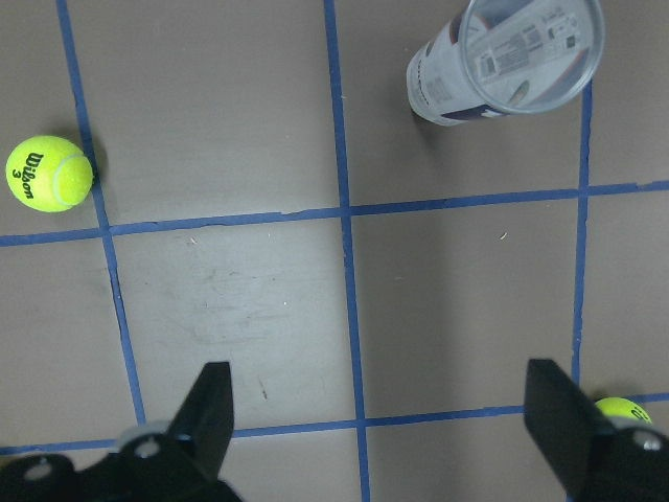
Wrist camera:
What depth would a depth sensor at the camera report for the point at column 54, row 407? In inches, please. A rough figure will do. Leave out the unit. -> 21
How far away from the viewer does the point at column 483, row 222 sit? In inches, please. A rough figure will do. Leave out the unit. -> 19
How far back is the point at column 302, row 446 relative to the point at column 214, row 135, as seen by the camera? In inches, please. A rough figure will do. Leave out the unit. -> 3
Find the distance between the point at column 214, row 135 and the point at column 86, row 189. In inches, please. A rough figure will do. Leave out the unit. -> 5
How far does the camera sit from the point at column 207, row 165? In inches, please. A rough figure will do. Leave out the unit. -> 19
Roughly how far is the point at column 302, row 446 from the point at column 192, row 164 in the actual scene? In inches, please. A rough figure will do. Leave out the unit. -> 13
